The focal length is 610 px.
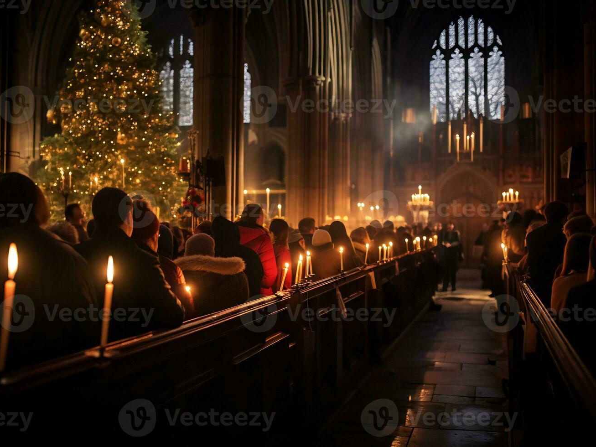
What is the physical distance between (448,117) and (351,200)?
747 cm

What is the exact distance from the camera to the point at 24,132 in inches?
733

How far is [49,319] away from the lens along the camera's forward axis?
1.94m

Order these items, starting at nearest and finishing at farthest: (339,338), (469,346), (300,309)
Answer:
1. (300,309)
2. (339,338)
3. (469,346)

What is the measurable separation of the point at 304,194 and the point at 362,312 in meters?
9.65

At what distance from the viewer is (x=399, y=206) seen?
26231 mm

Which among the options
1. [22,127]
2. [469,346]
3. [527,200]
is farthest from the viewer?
[527,200]

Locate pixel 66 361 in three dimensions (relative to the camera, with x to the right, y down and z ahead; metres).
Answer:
(-0.66, 0.39, 1.73)

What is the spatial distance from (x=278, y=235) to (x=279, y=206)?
7163mm

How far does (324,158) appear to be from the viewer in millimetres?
15737

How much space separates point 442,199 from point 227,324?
2328 centimetres

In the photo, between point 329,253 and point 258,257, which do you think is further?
point 329,253

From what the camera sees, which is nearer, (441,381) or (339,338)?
(339,338)

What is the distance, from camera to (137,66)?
1444 cm

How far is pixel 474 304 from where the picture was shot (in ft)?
40.2

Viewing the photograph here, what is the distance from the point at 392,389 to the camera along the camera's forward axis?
18.2 ft

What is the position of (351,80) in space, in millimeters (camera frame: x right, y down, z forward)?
(1962, -5216, 22262)

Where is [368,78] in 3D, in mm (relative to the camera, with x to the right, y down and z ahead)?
(2732, -5653, 23757)

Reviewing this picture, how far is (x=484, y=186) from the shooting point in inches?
967

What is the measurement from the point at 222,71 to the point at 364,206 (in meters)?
14.6

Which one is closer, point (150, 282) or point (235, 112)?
point (150, 282)

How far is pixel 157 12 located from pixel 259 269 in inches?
889

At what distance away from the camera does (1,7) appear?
7965 millimetres
